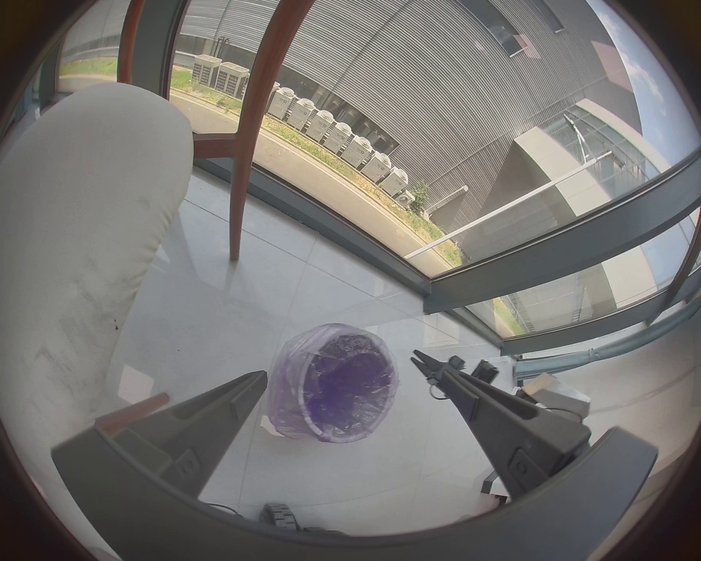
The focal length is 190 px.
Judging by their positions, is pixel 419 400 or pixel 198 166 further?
pixel 419 400

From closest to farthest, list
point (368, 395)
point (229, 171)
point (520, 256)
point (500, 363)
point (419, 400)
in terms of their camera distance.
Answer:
point (368, 395) < point (229, 171) < point (520, 256) < point (419, 400) < point (500, 363)

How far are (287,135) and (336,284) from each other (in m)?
0.49

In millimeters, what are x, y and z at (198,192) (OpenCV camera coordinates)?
(-477, -276, 449)

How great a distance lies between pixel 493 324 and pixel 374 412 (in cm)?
139.0

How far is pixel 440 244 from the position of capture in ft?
2.29

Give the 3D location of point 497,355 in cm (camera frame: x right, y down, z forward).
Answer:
(137.7, 70.2, 143.1)

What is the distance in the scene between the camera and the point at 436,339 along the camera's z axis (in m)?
0.90

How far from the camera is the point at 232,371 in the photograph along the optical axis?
40.2 cm

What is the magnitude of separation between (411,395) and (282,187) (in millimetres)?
946

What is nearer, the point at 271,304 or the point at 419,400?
the point at 271,304

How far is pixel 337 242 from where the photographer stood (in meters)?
0.69

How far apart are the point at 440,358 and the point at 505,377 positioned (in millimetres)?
1457

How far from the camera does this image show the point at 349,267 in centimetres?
70.9

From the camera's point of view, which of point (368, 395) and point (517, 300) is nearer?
point (368, 395)

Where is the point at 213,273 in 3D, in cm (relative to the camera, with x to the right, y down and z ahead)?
(-37.4, -2.1, 43.7)

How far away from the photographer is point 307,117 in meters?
0.39

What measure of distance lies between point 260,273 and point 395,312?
54.6 centimetres

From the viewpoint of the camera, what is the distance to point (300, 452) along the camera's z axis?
41.6 cm

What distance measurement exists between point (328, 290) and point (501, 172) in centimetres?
64.6

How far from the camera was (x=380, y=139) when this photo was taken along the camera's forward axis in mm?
420

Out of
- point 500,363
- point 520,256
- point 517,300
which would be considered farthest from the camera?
point 500,363

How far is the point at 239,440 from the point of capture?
349 mm
